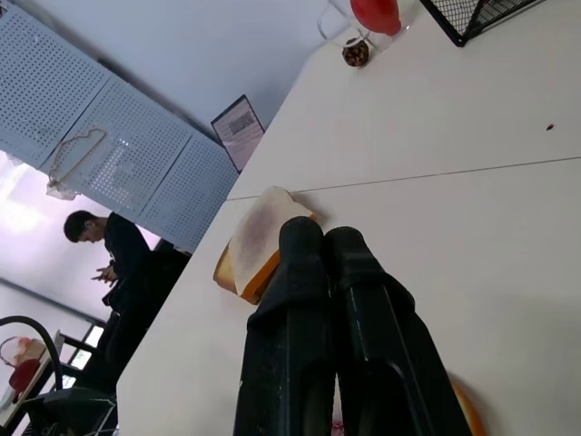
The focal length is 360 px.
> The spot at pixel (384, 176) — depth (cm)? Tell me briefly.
Depth: 30.6 centimetres.
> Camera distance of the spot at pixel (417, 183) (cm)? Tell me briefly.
Maybe 26.8 centimetres.
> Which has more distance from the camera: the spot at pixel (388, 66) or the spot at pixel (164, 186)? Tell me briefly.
Probably the spot at pixel (164, 186).
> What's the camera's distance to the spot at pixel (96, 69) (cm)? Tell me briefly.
Roughly 126.7 centimetres.
